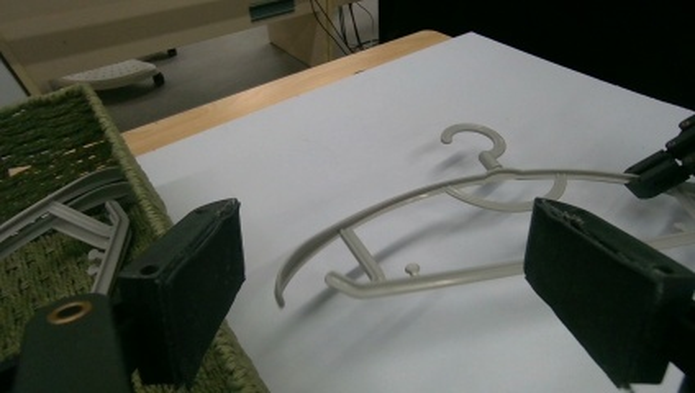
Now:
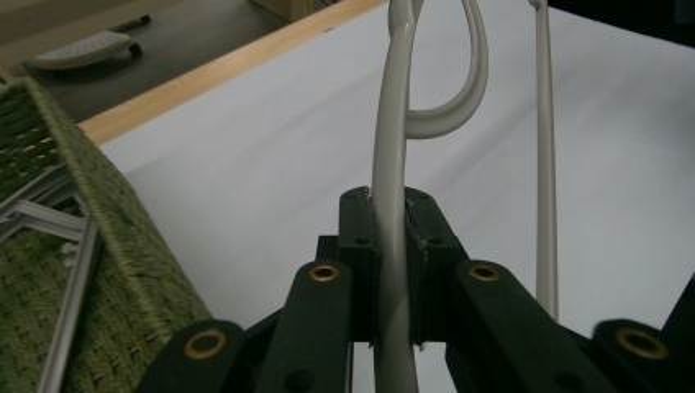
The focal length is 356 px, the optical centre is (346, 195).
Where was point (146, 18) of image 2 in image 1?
[173, 51]
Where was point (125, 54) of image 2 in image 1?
[148, 82]
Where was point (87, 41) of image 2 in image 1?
[115, 67]
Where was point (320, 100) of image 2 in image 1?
[352, 134]
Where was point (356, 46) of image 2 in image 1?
[387, 88]
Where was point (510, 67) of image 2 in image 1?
[536, 119]
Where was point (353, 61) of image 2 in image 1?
[384, 101]
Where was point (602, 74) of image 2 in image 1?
[626, 132]
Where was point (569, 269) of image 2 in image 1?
hidden
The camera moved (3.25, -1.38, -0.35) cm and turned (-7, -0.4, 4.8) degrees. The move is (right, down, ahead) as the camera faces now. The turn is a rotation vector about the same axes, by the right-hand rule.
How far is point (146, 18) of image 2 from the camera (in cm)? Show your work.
In image 1: (173, 51)
Lens distortion: small
Without the rotation = (173, 51) rotated by (7, 0.4, -4.8) degrees = (152, 14)
Parallax in x = 152 − 146 = 6 px, too small to triangulate
Depth by eye ≈ 184.2 cm
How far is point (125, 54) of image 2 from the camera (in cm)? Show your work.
In image 1: (148, 82)
Lens distortion: small
Without the rotation = (148, 82) rotated by (7, 0.4, -4.8) degrees = (131, 51)
Parallax in x = 131 − 125 = 6 px, too small to triangulate
Depth by eye ≈ 165.7 cm
